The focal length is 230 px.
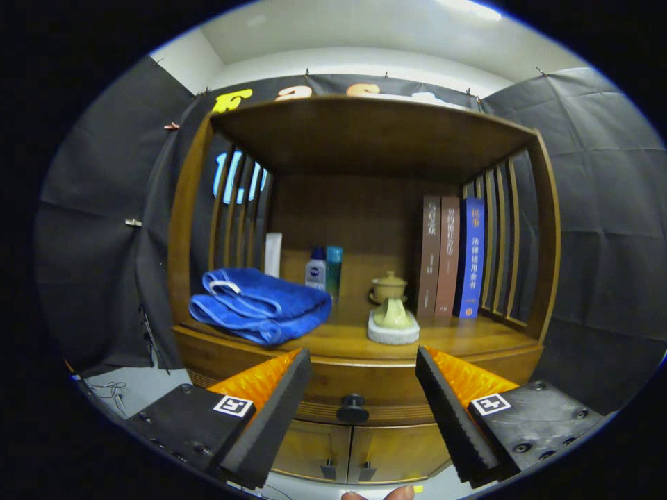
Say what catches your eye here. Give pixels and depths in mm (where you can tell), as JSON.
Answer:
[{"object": "lidded green cup", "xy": [390, 286], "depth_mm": 472}, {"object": "folded blue towel", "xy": [258, 306], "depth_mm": 291}, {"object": "white tube", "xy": [272, 253], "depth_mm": 534}, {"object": "dark round knob", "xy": [351, 407]}, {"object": "countertop", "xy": [471, 341], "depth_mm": 252}]

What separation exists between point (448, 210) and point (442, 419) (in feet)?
1.372

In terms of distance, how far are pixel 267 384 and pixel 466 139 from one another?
0.448 meters

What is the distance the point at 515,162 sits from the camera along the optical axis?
0.738m

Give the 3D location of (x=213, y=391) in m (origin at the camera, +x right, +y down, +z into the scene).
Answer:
(-0.061, 0.074, 0.076)

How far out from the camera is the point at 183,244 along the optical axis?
28.6 cm

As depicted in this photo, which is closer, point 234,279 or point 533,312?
point 533,312

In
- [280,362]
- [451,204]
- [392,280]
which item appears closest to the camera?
[280,362]

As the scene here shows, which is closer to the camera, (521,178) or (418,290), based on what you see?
(418,290)

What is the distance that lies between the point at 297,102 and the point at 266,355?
1.258 ft

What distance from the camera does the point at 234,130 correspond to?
33.5 cm

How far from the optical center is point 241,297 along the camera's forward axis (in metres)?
0.311

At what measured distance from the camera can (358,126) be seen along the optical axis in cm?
32.3

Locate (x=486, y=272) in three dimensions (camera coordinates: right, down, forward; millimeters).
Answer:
(313, 51, 390)

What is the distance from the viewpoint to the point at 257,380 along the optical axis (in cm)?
9.5

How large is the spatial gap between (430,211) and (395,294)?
0.215 metres

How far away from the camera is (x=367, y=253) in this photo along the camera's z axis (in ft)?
1.892

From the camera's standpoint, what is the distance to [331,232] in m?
0.592
